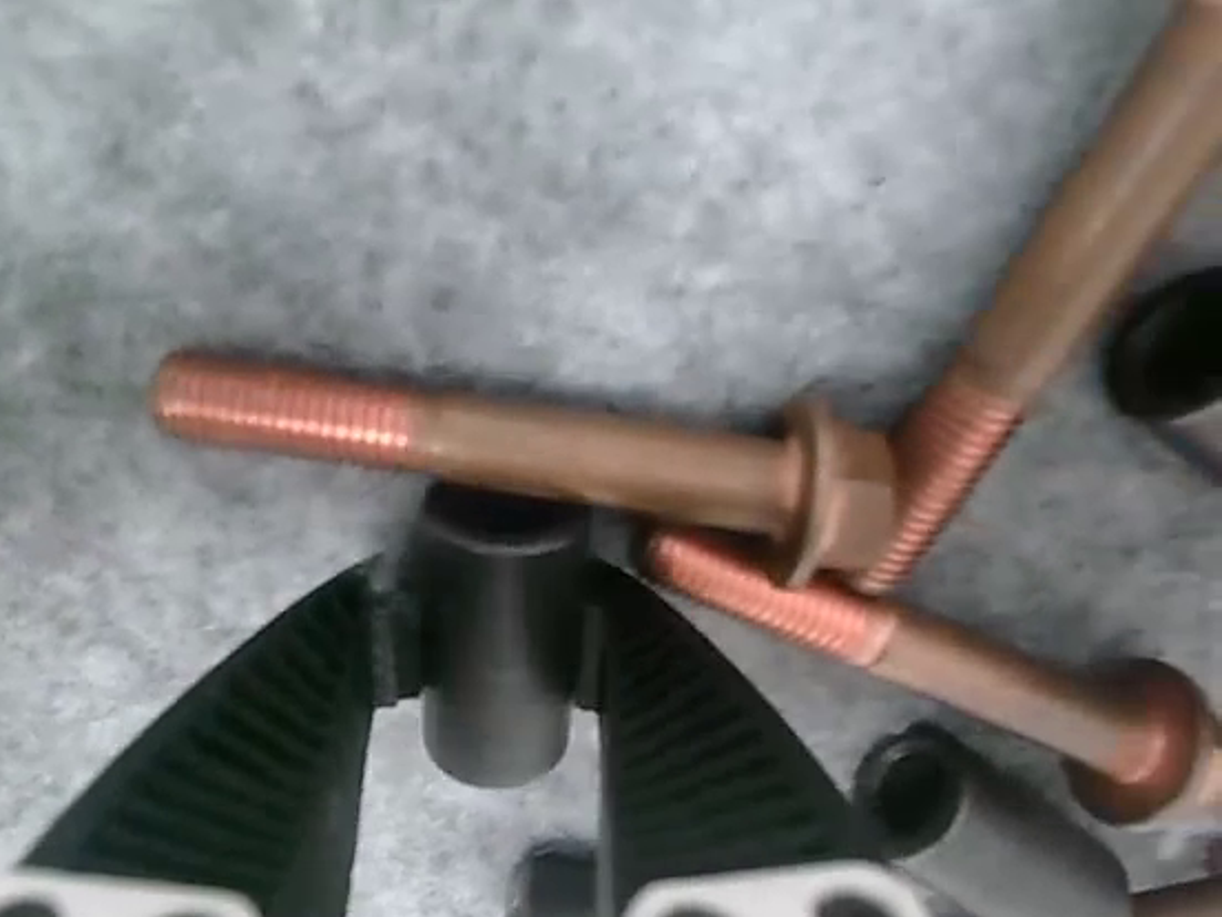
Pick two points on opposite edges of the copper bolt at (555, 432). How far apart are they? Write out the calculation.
True size ≈ 6.9 cm
Edges: (276, 365), (893, 514)
Size in pixels = √((893 - 276)² + (514 - 365)²) = 635 px
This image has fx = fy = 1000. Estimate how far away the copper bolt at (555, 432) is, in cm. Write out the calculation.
Distance = focal length · true size / size in pixels = 1000 · 6.9 / 635 = 10.9 cm
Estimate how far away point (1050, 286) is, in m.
0.10
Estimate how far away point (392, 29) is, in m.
0.09
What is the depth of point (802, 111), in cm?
9.4
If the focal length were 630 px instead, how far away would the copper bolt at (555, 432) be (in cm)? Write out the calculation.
Distance = focal length · true size / size in pixels = 630 · 6.9 / 635 = 6.8 cm
